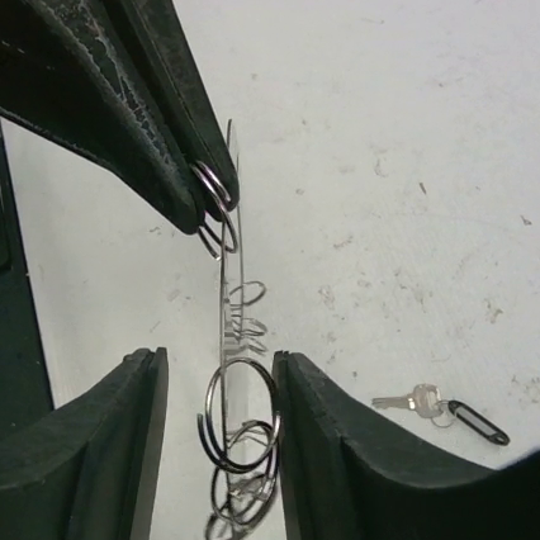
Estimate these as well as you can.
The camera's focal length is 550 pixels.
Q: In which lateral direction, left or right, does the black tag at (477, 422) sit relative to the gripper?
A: right
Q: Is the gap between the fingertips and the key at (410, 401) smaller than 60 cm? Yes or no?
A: yes
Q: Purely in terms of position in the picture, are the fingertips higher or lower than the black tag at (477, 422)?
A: higher
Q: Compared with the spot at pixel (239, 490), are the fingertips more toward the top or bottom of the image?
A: top
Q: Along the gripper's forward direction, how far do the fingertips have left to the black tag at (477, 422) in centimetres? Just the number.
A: 10.6
